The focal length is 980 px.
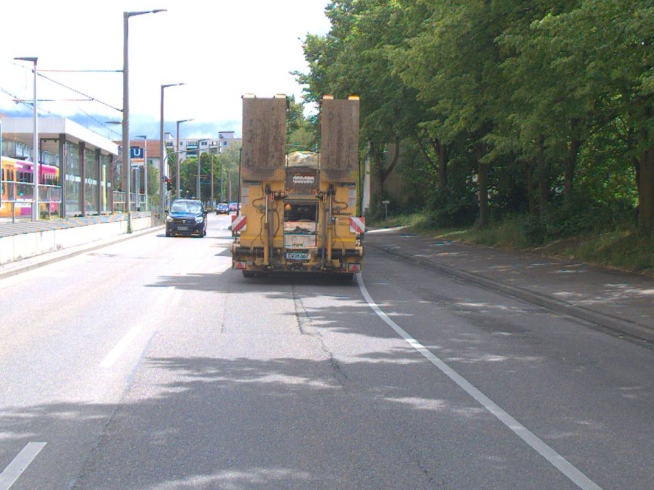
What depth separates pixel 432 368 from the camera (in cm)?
942

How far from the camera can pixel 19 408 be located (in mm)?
7206

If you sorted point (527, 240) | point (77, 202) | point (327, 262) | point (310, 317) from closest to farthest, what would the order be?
point (310, 317)
point (327, 262)
point (527, 240)
point (77, 202)

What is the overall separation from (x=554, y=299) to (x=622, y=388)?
24.2 feet

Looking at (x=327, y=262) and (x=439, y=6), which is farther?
(x=439, y=6)

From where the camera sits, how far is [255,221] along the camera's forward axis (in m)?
18.4

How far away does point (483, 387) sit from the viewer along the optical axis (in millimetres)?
8499

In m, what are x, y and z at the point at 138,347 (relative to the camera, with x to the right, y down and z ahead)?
(-1.98, 1.03, 10.30)

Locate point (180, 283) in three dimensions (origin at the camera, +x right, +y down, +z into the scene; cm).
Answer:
(-277, 70, 1845)

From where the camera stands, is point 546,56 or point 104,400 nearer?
point 104,400

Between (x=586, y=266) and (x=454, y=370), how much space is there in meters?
12.8

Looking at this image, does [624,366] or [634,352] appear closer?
[624,366]

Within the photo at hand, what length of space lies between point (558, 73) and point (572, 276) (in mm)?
3782

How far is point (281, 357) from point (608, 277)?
10.6m

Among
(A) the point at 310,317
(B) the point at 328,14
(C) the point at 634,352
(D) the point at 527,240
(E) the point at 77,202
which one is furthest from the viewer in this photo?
(B) the point at 328,14

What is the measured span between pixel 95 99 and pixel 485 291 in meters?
29.5

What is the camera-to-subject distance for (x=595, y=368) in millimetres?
9619

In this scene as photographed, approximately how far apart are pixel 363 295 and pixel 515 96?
19.3 feet

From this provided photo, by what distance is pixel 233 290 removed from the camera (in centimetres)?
1755

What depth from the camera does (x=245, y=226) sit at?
18.4 metres

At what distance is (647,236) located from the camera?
2293 cm

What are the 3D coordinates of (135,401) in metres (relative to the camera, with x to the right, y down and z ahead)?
(-1.49, 1.15, 7.58)

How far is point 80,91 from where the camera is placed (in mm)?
43431
